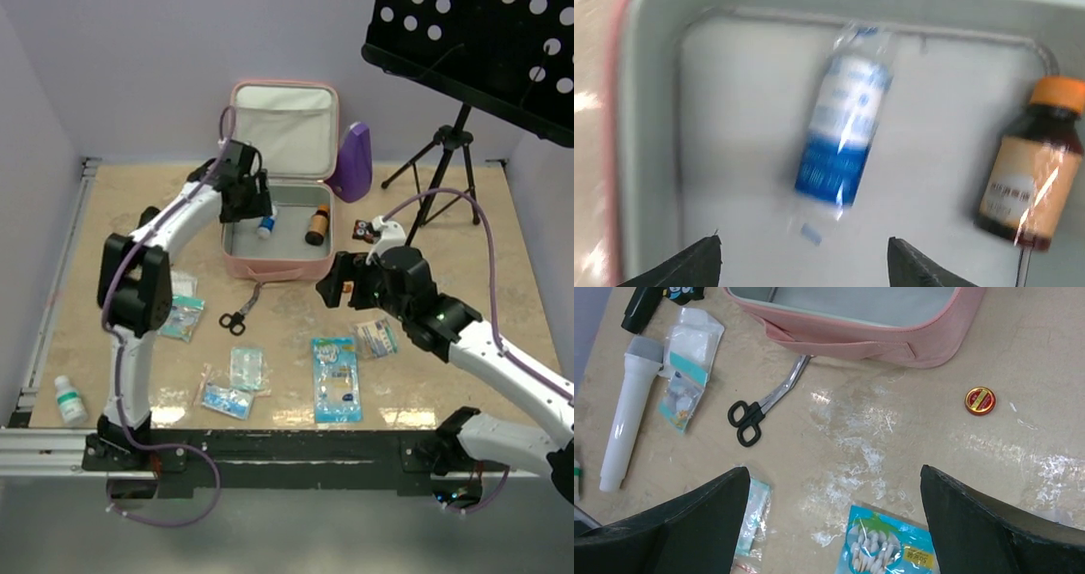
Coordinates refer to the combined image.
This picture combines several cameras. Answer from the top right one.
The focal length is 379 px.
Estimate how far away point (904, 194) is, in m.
0.239
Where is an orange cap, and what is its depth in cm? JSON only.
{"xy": [1059, 94], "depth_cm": 21.3}
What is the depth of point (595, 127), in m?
0.197
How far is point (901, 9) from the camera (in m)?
0.188
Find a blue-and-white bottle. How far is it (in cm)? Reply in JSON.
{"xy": [842, 131], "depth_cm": 18.7}
